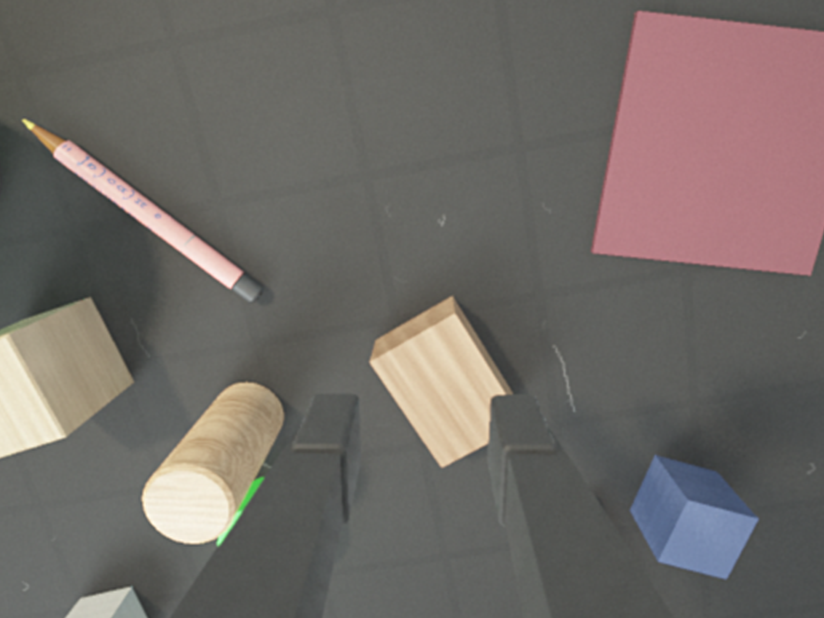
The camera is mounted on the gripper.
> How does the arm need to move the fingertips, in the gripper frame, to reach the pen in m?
left 0.105, up 0.023, forward 0.109
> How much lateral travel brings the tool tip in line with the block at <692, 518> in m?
right 0.104
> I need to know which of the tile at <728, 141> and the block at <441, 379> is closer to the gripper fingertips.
block
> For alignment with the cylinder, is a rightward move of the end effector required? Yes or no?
No.
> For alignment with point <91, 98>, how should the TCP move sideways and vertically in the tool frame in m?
left 0.125, up 0.066
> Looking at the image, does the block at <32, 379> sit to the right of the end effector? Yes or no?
No.
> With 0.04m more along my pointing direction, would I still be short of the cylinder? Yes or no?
Yes.
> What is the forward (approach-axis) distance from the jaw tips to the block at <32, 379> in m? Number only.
0.073
